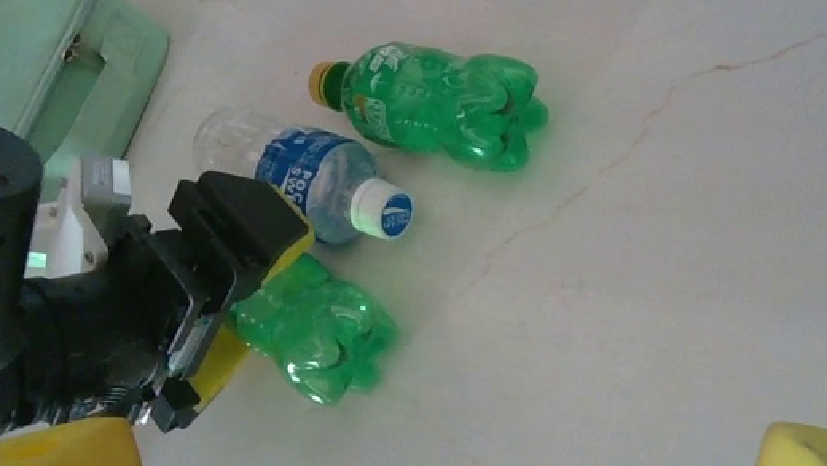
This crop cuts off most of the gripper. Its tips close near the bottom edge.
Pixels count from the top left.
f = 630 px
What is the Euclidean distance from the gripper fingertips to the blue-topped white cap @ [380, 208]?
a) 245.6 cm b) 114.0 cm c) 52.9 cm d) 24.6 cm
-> d) 24.6 cm
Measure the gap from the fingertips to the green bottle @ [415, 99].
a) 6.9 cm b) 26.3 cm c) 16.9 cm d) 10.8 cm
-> b) 26.3 cm
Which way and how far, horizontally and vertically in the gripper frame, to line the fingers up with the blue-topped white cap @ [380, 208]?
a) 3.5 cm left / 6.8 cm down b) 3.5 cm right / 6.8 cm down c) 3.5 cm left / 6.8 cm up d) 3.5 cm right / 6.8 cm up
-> a) 3.5 cm left / 6.8 cm down
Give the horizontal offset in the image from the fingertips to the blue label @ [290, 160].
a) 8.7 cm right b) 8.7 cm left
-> b) 8.7 cm left
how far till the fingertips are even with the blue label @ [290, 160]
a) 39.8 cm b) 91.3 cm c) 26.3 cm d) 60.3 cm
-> c) 26.3 cm
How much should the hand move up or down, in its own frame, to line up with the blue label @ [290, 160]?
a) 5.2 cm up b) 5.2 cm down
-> b) 5.2 cm down
